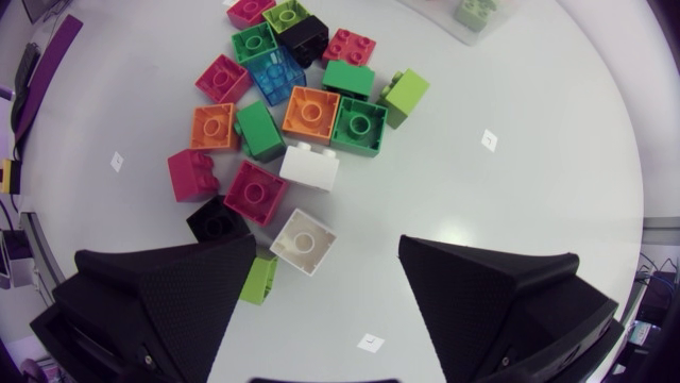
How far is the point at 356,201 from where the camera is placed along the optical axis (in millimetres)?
169

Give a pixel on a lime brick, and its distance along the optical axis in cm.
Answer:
(258, 279), 13.2 cm

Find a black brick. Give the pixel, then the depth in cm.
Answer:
[218, 217], 14.6 cm

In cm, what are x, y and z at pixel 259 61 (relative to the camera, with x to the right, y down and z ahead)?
(-5.2, -8.7, 15.8)

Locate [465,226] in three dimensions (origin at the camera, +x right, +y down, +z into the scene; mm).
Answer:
(108, 37, 169)

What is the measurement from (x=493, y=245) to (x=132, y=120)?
351 millimetres

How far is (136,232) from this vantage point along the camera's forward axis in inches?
6.39

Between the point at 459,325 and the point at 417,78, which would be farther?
the point at 417,78

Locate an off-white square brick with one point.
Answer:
(303, 239)

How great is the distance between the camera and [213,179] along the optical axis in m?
0.155

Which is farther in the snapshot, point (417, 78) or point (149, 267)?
point (417, 78)

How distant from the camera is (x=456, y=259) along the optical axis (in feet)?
0.223

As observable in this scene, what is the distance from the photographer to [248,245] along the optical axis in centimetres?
10.5

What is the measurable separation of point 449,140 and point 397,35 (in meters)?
0.104

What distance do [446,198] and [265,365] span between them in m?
0.204

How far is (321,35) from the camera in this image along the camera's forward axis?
0.150 m

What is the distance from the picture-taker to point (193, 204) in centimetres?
16.6

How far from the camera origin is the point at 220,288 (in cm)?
7.7

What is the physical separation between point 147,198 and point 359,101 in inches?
7.49

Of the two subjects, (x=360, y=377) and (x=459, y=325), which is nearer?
(x=459, y=325)
